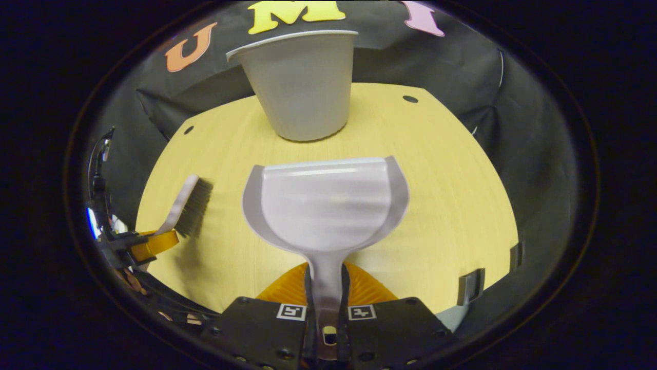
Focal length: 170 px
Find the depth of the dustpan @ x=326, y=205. 8 in.
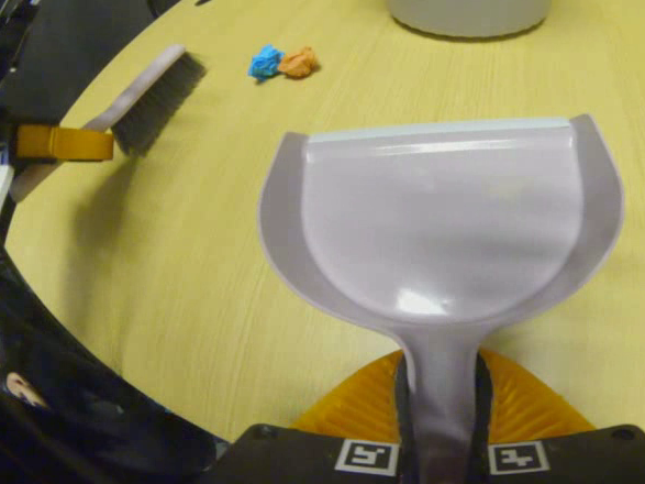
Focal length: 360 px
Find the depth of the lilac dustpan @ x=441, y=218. 7 in.
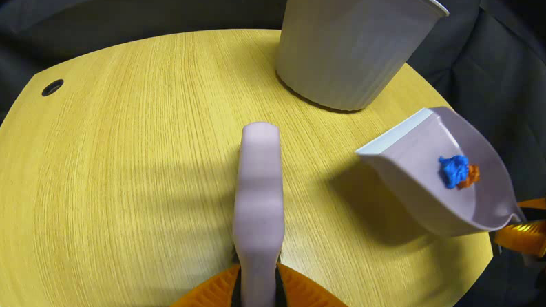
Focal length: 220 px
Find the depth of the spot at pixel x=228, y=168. 8 in.
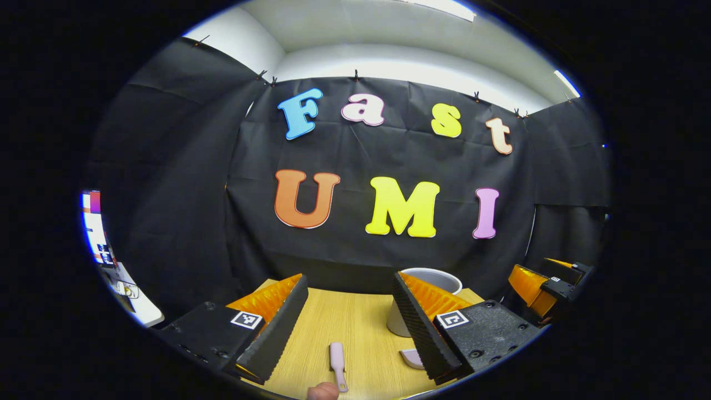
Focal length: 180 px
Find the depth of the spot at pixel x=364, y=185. 27 in.
